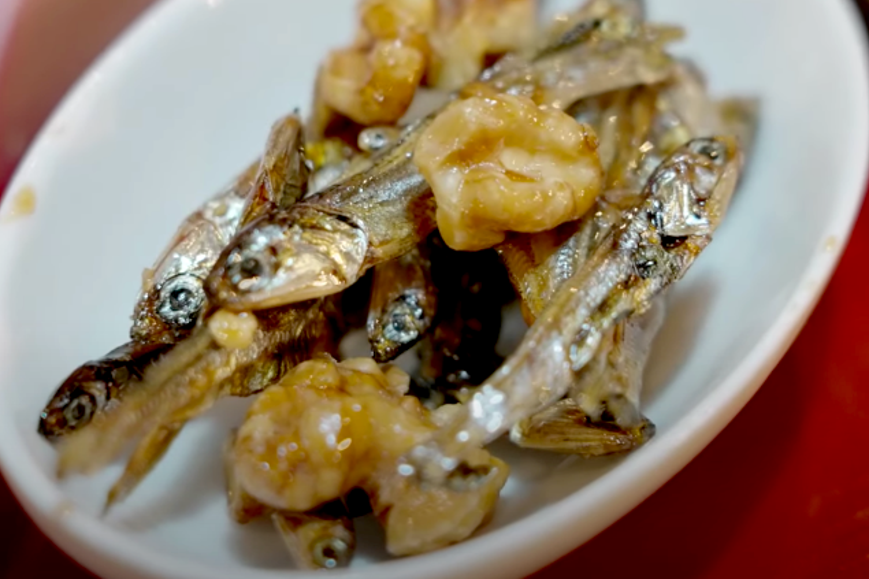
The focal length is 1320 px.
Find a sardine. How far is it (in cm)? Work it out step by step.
Pixel: (400, 188)
Endpoints: (219, 303), (671, 32)
Apparent span = √((671 - 219)² + (303 - 32)²) = 527 px
True span ≈ 5.3 cm
Distance = focal length × true span / apparent span = 1320 × 5.3 / 527 = 13.3 cm
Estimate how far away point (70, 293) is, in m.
0.15
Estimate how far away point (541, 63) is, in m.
0.15
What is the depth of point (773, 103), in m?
0.16
